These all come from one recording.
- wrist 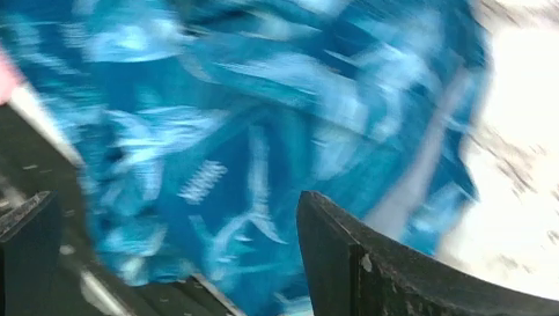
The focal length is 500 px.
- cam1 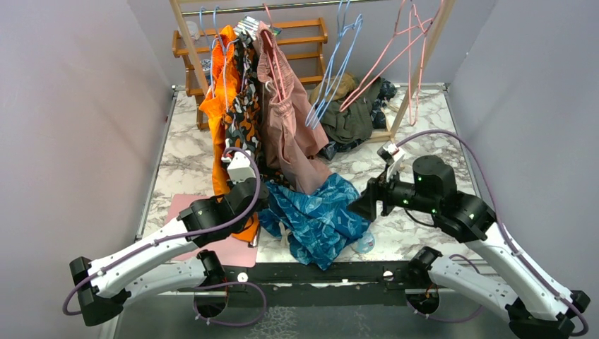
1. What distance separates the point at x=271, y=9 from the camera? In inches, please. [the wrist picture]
around 10.7 inches
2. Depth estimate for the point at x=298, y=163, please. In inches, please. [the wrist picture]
around 10.2 inches
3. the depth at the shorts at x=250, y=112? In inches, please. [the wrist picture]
around 10.1 inches
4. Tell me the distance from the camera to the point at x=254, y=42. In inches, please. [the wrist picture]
around 9.8 inches
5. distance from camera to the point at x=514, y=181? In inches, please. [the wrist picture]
around 13.1 inches
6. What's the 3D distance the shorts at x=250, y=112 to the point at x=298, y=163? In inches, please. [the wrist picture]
around 1.4 inches
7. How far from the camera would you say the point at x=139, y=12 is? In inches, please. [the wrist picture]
around 10.0 inches
